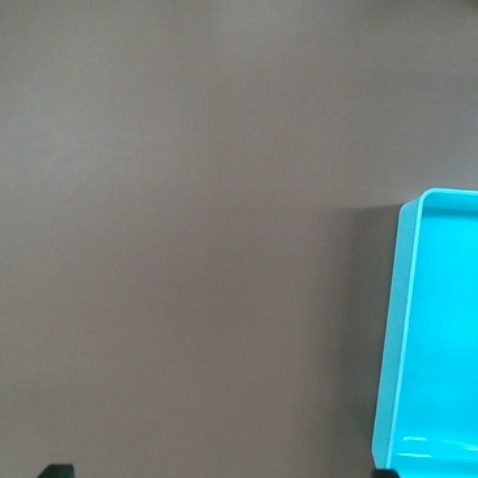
Give me the side offset to the bin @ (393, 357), measured from the fingertips. Measure in cm.
15.4 right
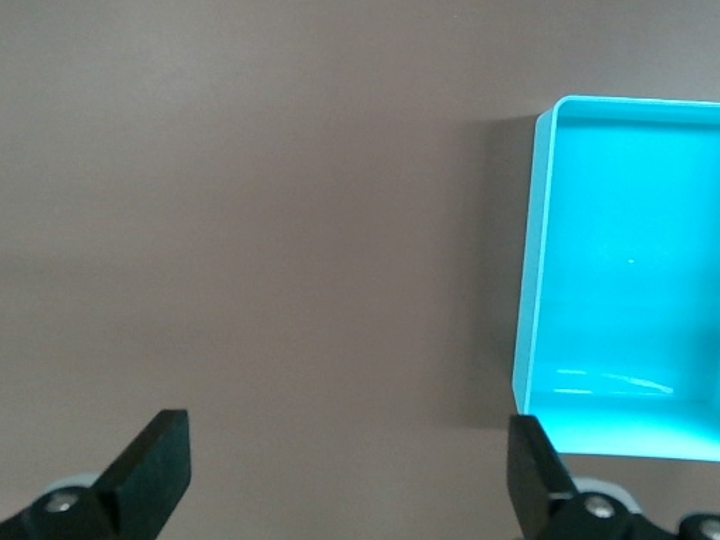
Give me the side offset to the cyan bin @ (536, 292), measured from the fingertips. Measure in cm.
14.4 right
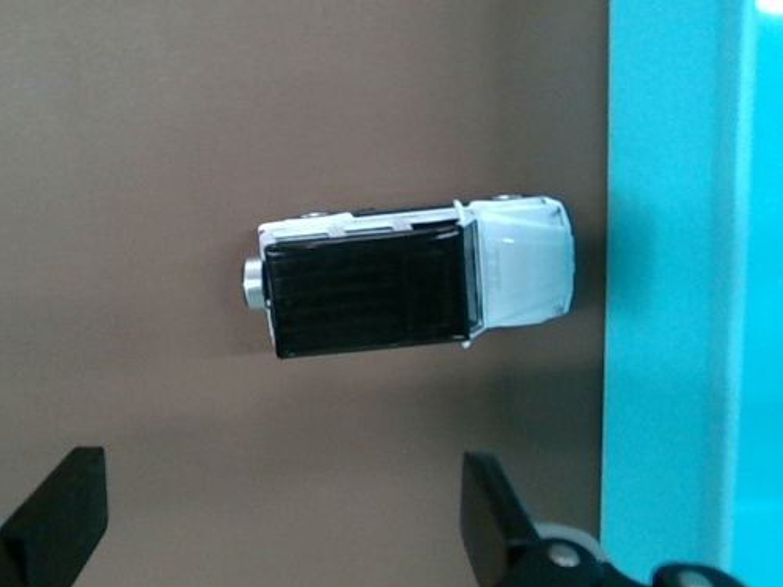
Give me the side offset to the jeep @ (414, 276), measured from the fingertips. Measure in cm.
4.2 right
